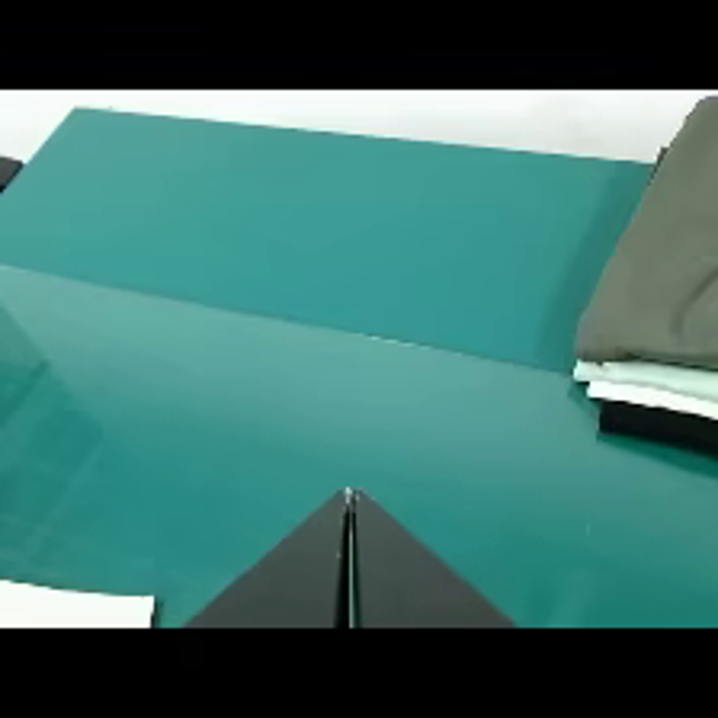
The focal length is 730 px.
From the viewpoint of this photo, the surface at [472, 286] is 72 cm away.
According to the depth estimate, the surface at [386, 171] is 85 cm from the camera.
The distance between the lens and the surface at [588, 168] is 79 cm.
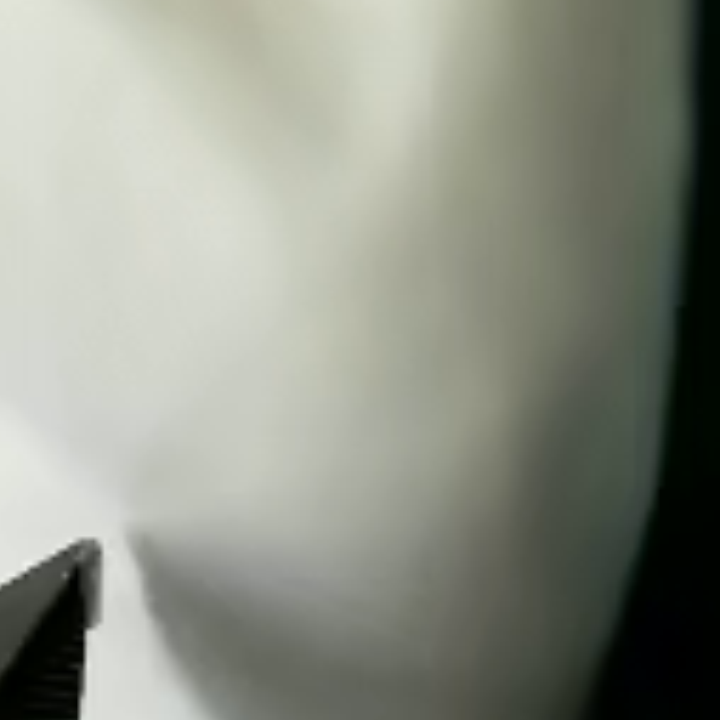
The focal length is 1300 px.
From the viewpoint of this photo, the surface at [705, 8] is 10 cm away.
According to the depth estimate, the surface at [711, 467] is 11 cm from the camera.
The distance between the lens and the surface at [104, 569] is 16 cm.
